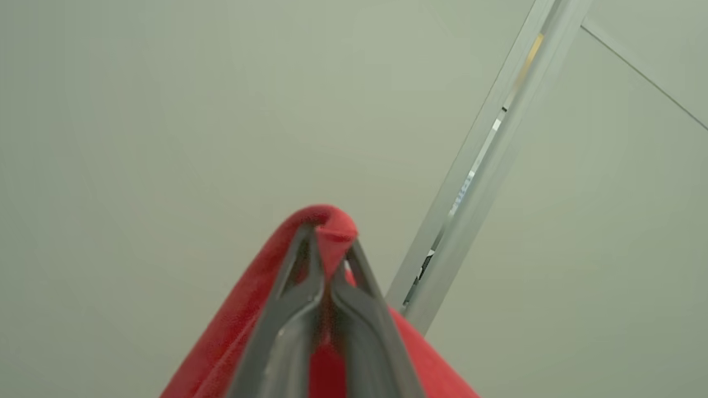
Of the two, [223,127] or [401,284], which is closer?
[223,127]

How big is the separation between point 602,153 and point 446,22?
0.281 m

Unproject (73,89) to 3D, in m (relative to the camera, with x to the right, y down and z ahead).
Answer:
(-0.290, -0.115, 0.386)

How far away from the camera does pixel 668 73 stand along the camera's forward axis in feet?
1.952

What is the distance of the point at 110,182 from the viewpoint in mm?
403

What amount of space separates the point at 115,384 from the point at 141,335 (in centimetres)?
6.4

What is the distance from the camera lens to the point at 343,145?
47.4 centimetres

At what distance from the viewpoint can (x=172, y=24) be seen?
16.20 inches

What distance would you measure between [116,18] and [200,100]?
118 millimetres

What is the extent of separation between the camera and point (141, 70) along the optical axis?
1.329 ft

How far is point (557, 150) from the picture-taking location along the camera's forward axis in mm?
553

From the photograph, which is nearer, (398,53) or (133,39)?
(133,39)

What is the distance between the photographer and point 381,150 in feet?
1.600

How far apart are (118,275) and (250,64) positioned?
0.907 feet

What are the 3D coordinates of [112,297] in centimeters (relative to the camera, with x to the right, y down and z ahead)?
(-26.7, 10.9, 41.1)

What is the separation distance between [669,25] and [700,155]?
19.3 cm

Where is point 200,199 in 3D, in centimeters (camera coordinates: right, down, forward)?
(-17.1, 0.0, 43.1)

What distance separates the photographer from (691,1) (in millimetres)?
599

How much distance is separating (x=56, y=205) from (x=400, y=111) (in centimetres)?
39.8

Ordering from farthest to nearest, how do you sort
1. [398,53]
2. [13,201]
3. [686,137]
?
[686,137] > [398,53] > [13,201]

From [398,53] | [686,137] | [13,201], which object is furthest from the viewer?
[686,137]

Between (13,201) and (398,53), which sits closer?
(13,201)

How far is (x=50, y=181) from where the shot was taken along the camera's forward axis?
385 millimetres
